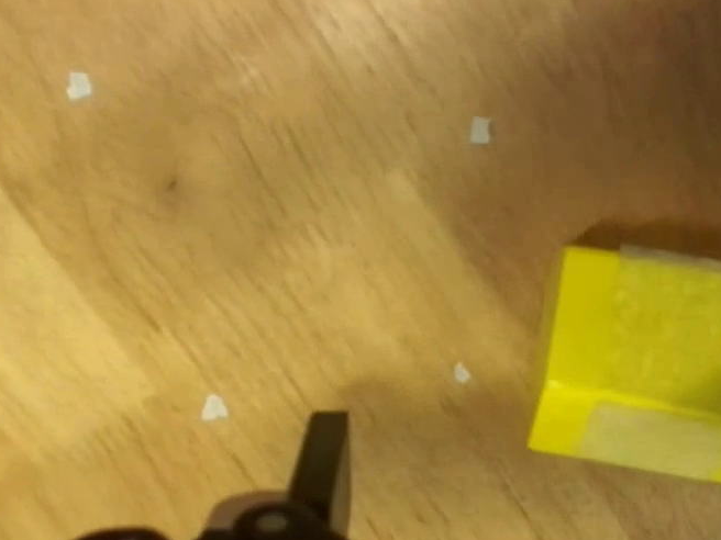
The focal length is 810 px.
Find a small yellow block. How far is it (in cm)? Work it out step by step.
Location: (673, 328)
Opposite edges: (651, 469), (689, 256)
Apparent size = sqrt((689 - 651)^2 + (469 - 256)^2) = 216 px
Real size: about 3.8 cm
Distance from the camera = focal length * real size / apparent size = 810 * 3.8 / 216 = 14.2 cm
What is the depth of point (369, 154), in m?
0.160
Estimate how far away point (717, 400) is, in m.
0.129
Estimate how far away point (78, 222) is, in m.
0.173
